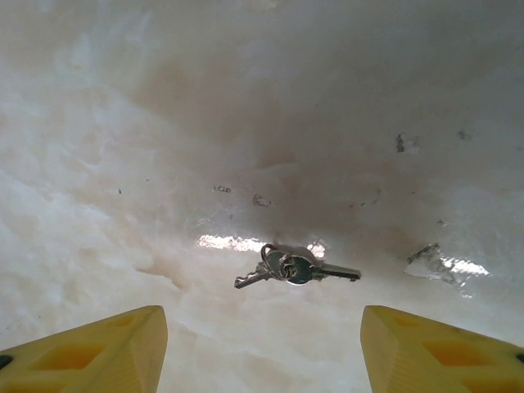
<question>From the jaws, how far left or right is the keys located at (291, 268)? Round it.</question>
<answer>That's 0.01 m right.</answer>
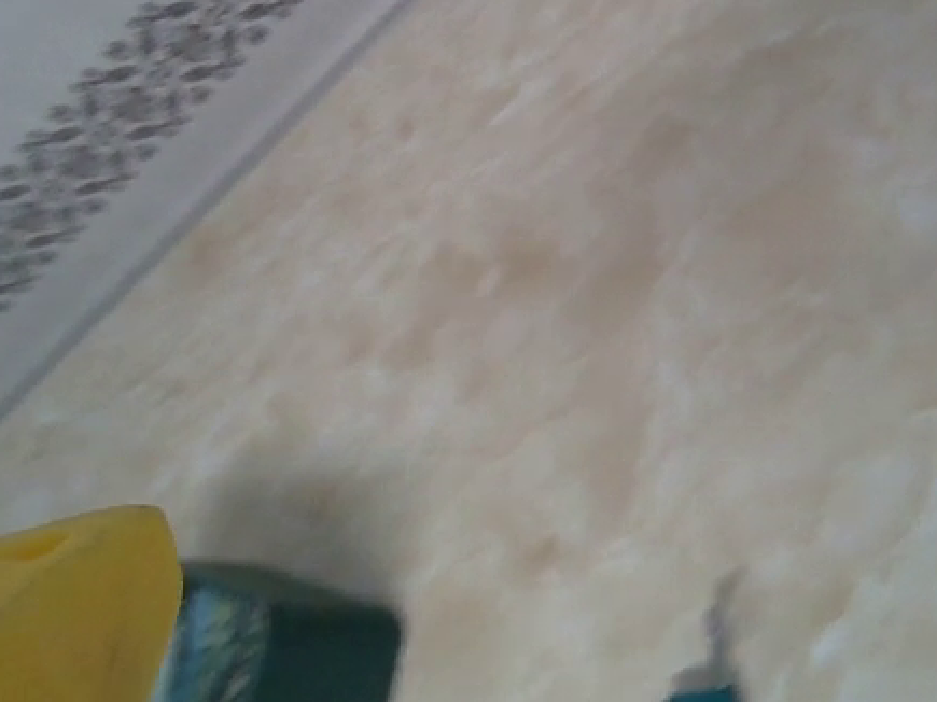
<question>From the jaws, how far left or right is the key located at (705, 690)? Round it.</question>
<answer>That's 0.04 m right.</answer>
